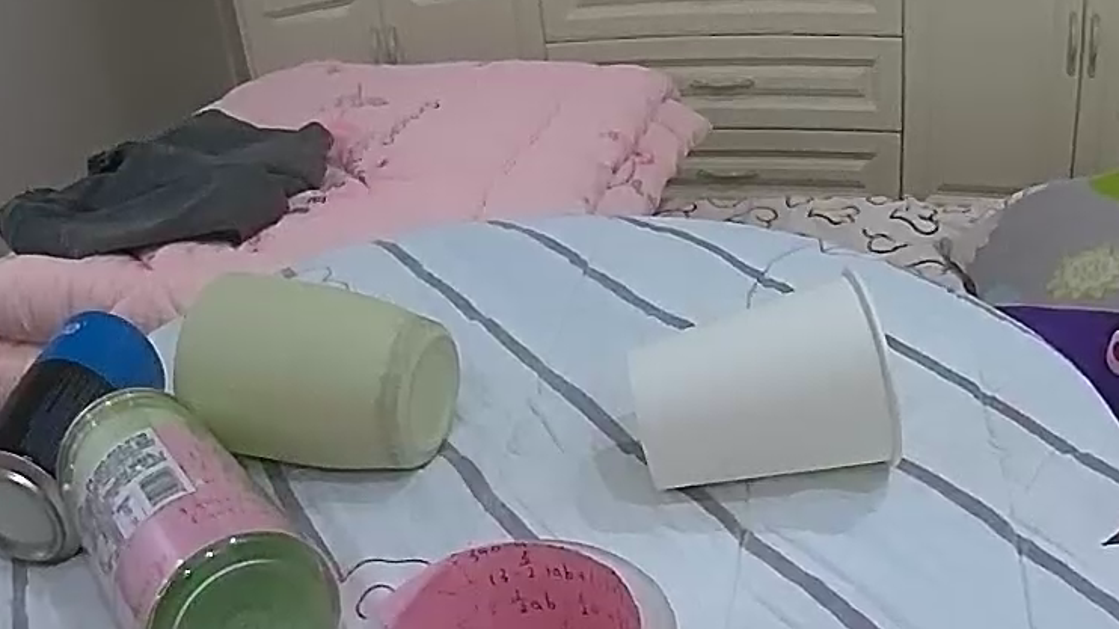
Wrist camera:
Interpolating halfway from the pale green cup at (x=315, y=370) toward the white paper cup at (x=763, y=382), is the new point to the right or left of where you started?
right
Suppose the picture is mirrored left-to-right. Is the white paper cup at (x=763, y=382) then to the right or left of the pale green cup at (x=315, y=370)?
left
